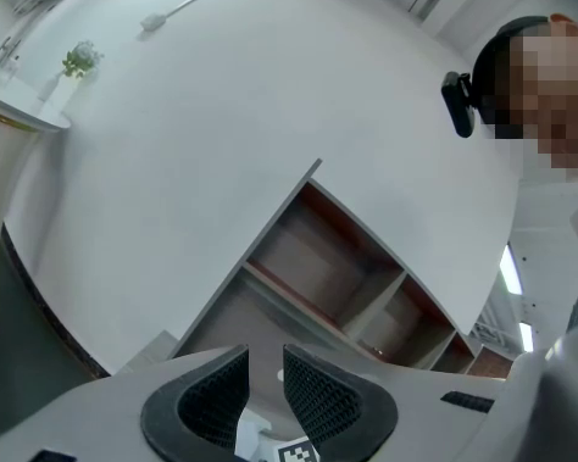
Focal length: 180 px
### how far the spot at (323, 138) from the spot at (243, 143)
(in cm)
The straight-line distance between the spot at (323, 138) and the spot at (243, 143) is 23.6 cm.

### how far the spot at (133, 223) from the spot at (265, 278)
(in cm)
The straight-line distance between the spot at (133, 223) and the spot at (265, 278) is 44.5 cm.

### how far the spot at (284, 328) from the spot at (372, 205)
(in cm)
The straight-line distance between the spot at (284, 328) and the spot at (372, 205) is 44.0 cm.

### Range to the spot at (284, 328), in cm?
The camera is separated from the spot at (284, 328) by 47.5 cm.

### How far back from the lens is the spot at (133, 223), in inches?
The spot at (133, 223) appears at a camera distance of 17.4 in.

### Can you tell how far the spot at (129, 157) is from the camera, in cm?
The spot at (129, 157) appears at a camera distance of 45.3 cm.

